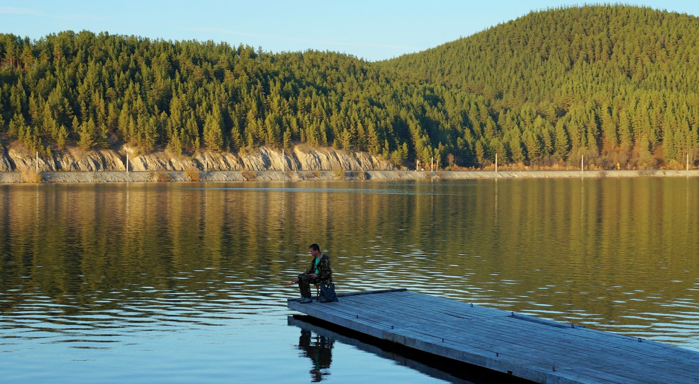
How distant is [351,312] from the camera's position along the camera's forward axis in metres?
23.0

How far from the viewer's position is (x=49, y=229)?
5275cm

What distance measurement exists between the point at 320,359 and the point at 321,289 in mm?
4791

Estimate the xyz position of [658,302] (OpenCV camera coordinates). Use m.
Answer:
(10.63, 3.79, 27.30)

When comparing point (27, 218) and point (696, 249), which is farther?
point (27, 218)

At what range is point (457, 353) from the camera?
59.6 feet

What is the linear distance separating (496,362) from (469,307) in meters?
6.60

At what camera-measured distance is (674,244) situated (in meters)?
45.0

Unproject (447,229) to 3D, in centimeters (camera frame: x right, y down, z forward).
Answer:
(674, 256, 5450)

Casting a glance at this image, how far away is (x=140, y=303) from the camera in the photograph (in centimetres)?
2683

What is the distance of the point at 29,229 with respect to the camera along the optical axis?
174 feet

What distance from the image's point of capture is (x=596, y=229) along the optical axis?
54062 mm

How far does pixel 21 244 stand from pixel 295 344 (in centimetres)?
2822

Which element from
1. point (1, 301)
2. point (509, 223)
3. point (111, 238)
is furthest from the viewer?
point (509, 223)

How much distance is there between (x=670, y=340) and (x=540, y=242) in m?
25.0

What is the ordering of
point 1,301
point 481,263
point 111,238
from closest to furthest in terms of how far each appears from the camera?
point 1,301 < point 481,263 < point 111,238

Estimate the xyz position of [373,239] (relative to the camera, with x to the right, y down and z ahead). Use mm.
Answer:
(1461, 2851, 47938)

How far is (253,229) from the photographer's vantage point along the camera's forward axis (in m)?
54.1

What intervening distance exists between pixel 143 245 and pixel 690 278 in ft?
91.8

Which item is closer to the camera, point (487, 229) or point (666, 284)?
point (666, 284)

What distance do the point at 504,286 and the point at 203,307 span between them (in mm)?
11687

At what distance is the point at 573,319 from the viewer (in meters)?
24.5

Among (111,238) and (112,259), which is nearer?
(112,259)
